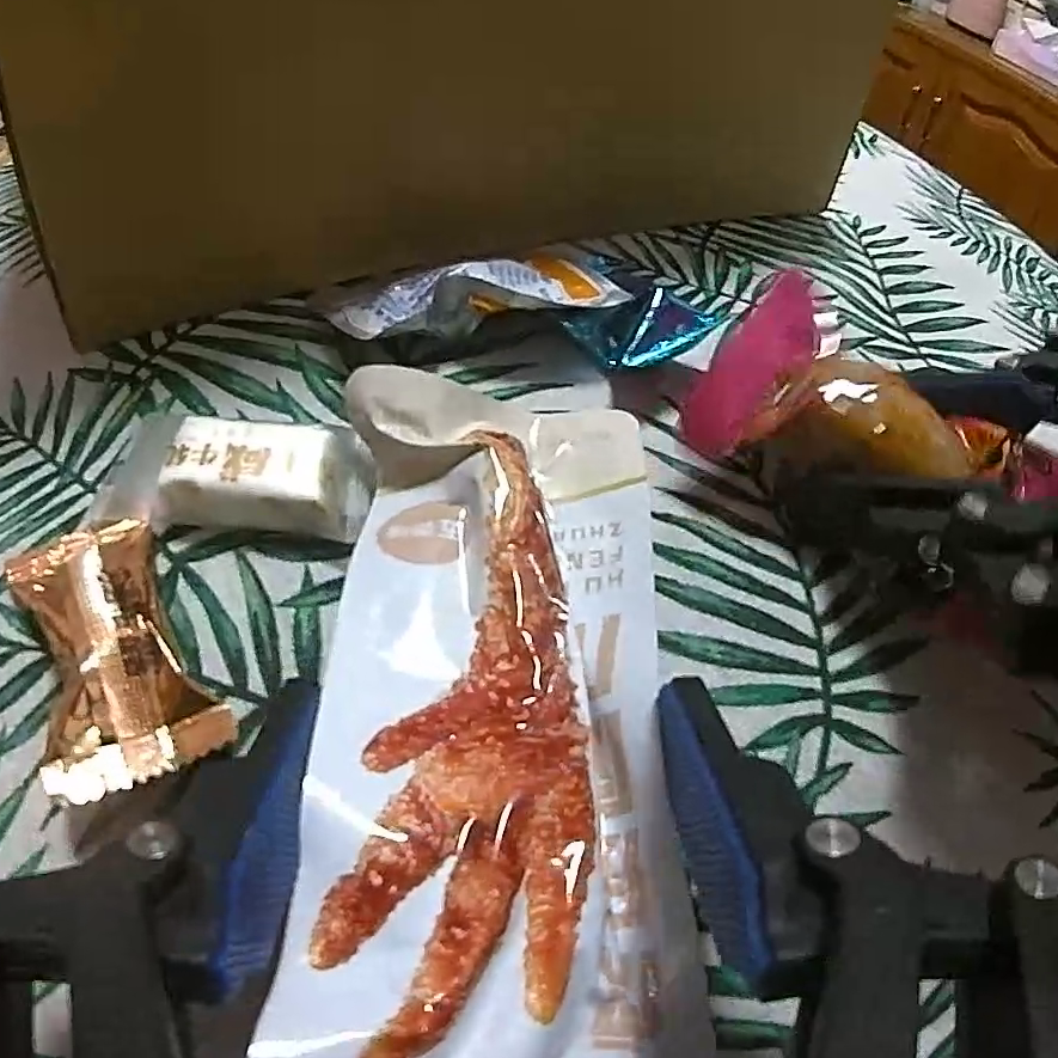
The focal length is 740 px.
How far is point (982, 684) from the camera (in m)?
0.148
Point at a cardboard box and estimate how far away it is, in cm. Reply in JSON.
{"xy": [432, 108], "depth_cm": 18.4}
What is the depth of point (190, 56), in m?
0.142
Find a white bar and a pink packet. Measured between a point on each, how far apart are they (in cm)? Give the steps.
White bar: at (252, 465), depth ≈ 15.2 cm
Pink packet: at (758, 370), depth ≈ 16.0 cm
Offset in the image plane ≈ 11.5 cm
Depth offset = 16.0 - 15.2 = 0.8 cm
Distance = √(offset in the image plane² + depth offset²) = √(11.5² + 0.8²) = 11.5 cm
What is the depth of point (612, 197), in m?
0.240
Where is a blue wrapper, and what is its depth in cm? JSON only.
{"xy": [647, 328], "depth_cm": 19.6}
